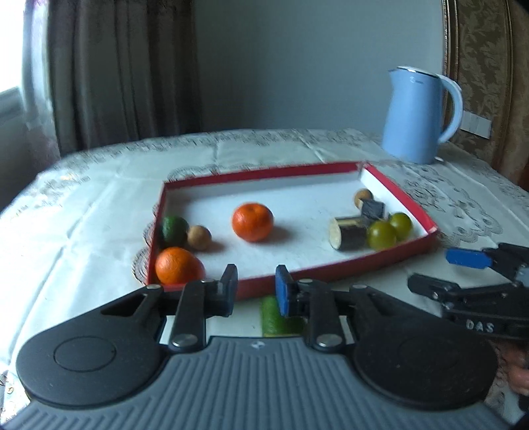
if the fingers only open to 30 millimeters, is the orange at pixel [252, 220] too wide for them? (Y/N)
Y.
Relative to the orange at pixel [252, 220], which way is the light blue kettle at pixel [412, 136] in the photo: right or left?
right
Is the light blue kettle at pixel [412, 136] supposed to come closer to the camera or go farther from the camera to get to the cut green fruit at pixel [175, 227]?
closer
camera-relative depth of the light blue kettle at pixel [412, 136] versus the orange at pixel [252, 220]: closer or farther?
farther
The cut green fruit at pixel [175, 227] doesn't move. Which direction in the frame, up or down, does the light blue kettle at pixel [412, 136] have to travel to reach it?
down
Against the light blue kettle at pixel [412, 136], is the red tray at pixel [304, 196] positioned right or left in this shot?
left
Could you check if the red tray at pixel [304, 196] is to the left or right of the cut green fruit at pixel [175, 227] in this image?
right
Picture-wise, does getting the light blue kettle at pixel [412, 136] to the orange at pixel [252, 220] require moving it down or up?
down
